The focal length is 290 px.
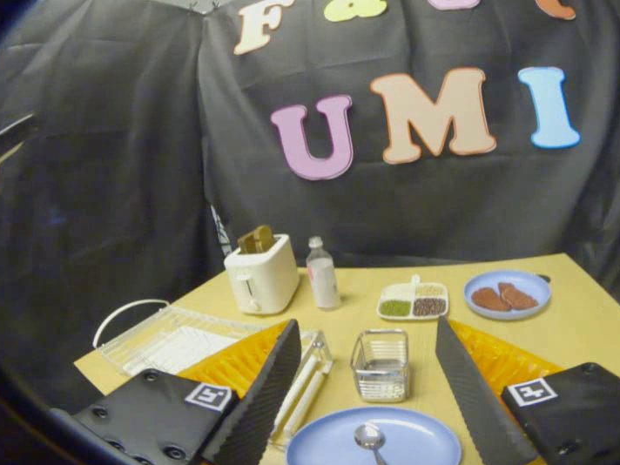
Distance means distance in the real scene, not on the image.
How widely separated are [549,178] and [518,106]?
0.865ft

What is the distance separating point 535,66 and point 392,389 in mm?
1000

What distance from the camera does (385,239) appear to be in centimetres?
90.7

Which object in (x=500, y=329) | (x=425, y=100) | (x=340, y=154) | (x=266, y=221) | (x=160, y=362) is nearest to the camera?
(x=500, y=329)

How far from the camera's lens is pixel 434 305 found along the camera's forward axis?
1.807 ft

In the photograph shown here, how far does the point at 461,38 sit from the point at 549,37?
12.48 inches

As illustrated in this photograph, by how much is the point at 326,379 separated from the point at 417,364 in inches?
6.22

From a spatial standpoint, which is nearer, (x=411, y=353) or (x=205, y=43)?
(x=411, y=353)

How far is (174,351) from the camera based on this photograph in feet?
1.811

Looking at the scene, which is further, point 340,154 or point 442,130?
point 340,154

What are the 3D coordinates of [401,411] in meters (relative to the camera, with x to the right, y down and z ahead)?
(0.105, 0.285, 0.302)

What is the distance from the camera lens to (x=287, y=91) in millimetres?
901

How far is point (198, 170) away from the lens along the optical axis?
3.622 feet

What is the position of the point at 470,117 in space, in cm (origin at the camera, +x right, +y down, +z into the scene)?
(45.0, -38.5, 66.4)

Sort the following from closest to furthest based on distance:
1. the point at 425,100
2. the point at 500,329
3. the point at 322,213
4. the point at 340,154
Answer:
the point at 500,329
the point at 425,100
the point at 340,154
the point at 322,213

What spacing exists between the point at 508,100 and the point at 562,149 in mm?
237

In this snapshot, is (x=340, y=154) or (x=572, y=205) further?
(x=340, y=154)

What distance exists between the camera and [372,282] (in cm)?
73.8

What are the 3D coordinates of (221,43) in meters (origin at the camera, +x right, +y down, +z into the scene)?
(-0.446, -0.900, 0.932)

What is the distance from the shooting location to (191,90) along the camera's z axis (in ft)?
3.295

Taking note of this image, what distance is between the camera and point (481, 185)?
27.98 inches

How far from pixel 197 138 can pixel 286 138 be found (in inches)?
16.61

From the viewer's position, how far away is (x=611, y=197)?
0.476 metres
